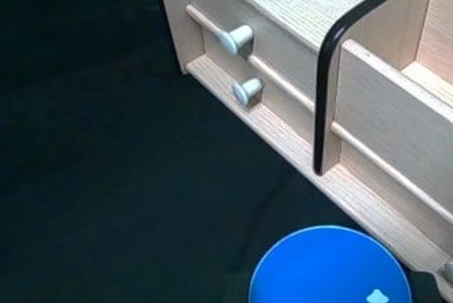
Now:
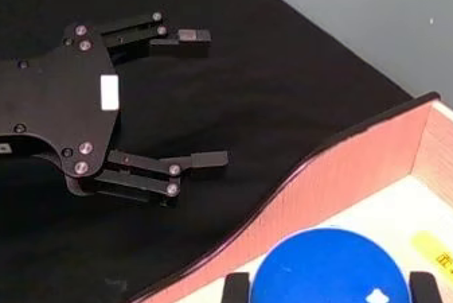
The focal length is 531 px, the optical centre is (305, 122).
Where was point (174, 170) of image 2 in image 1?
out of view
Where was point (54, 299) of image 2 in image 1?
[87, 11]
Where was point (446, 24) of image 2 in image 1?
out of view
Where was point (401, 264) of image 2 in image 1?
out of view
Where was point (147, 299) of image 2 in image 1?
out of view
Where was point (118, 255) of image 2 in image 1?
out of view
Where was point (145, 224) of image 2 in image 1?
out of view
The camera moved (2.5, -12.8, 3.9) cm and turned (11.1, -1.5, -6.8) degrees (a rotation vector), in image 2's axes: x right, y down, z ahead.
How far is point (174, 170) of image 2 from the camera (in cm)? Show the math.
In image 1: out of view, so can't triangulate
Depth ≈ 25.4 cm
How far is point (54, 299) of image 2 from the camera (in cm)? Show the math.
In image 1: (87, 11)
Lens distortion: small
Without the rotation = (87, 11) rotated by (-11.1, 1.5, 6.8) degrees = (116, 93)
Disparity in y = 93 - 299 = -206 px
Pixels from centre = 93 - 122 = -29 px
Depth = (focal length × move down - pixels from centre × move ahead) / disparity = (531 × (-12.8) - (-29) × 3.9) / (-206) = (-6796.8 - (-113.1)) / (-206) = -6683.7 / (-206) = 32.4 cm
